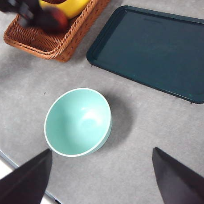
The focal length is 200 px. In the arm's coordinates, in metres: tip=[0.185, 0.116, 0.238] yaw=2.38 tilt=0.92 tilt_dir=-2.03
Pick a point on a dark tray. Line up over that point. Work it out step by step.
Dark tray: at (165, 49)
Going straight down, the gripper lands at: (153, 191)
Offset right in the picture ≈ 0.053 m
Offset up in the picture ≈ 0.248 m
Picture right, in the arm's axes = (cos(yaw), sin(yaw)) = (cos(2.38), sin(2.38)) = (-0.724, 0.690)
Picture up, in the arm's axes = (-sin(yaw), cos(yaw)) = (-0.690, -0.724)
Move = offset right × picture right + offset up × picture up = 0.053 × (-0.724, 0.690) + 0.248 × (-0.690, -0.724) = (-0.209, -0.143) m
Goal = tip + move = (0.185, 0.116) + (-0.209, -0.143) = (-0.024, -0.027) m
Length of the move = √((-0.209)² + (-0.143)²) = 0.253 m
Lined up before moving (within 0.02 m)? 0.253 ≥ 0.02, so no
